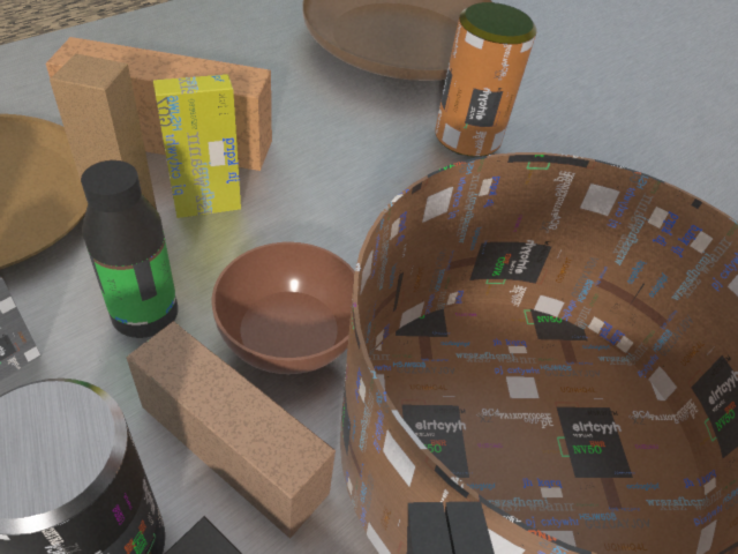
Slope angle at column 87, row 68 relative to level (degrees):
0
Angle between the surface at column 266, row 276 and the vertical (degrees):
32
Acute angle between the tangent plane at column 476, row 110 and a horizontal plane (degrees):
90
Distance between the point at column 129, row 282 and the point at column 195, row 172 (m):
0.125
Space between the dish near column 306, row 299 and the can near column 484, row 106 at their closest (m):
0.206
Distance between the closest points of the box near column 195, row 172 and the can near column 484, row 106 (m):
0.202
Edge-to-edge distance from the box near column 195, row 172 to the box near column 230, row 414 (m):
0.147
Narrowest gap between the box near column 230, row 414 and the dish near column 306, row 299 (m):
0.021
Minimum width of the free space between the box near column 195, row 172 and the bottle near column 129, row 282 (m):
0.072
